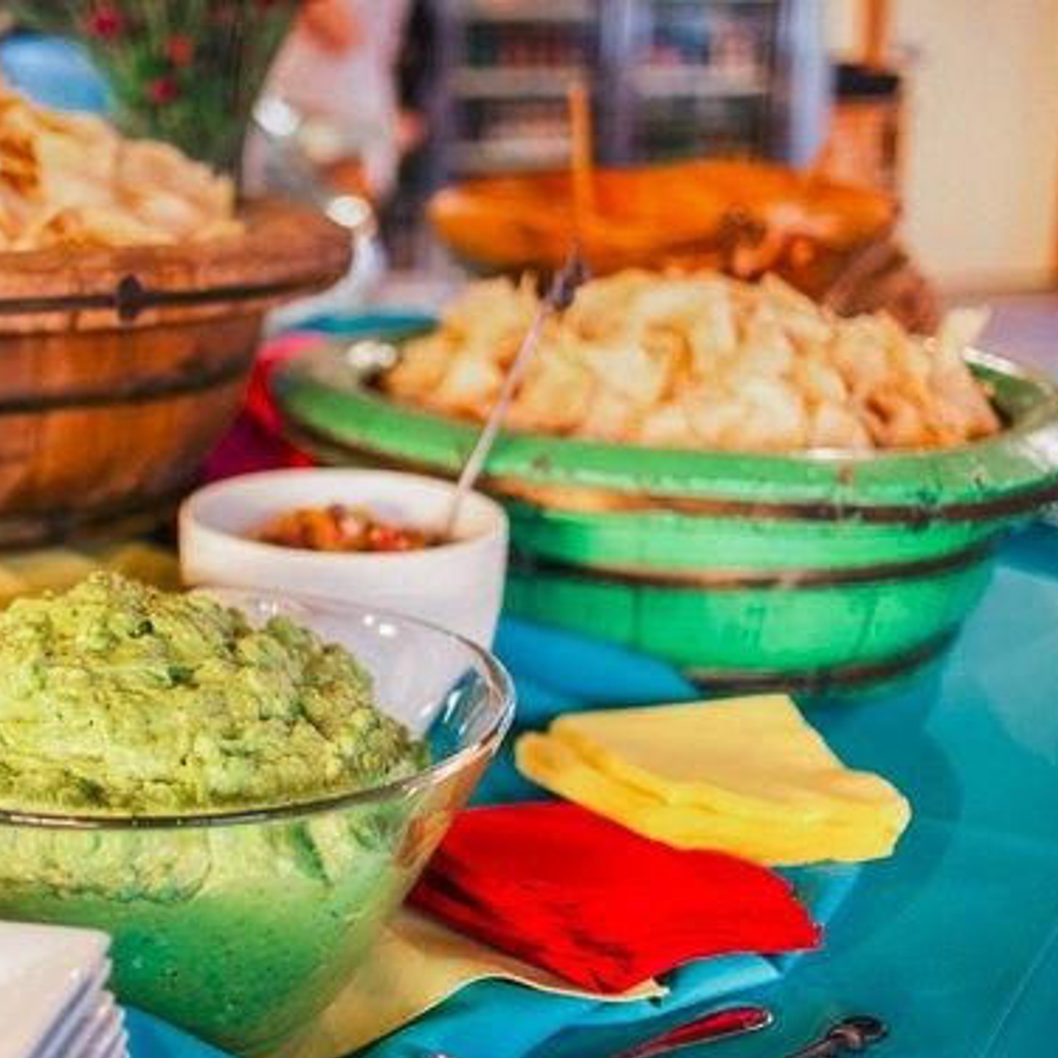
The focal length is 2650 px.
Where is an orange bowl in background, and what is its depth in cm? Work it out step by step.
Position in the image: (665, 218)
Endpoints: (429, 218), (890, 223)
Apparent size = √((890 - 429)² + (223 - 218)²) = 461 px
Actual size ≈ 33.2 cm
Distance from the camera = focal length × actual size / apparent size = 2650 × 33.2 / 461 = 190.8 cm
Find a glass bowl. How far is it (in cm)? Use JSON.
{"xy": [204, 873], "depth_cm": 94.3}
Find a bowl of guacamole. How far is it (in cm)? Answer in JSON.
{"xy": [164, 778], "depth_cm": 96.6}
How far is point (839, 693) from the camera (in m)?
1.374
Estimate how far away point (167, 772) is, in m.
0.965
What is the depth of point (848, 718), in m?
1.361
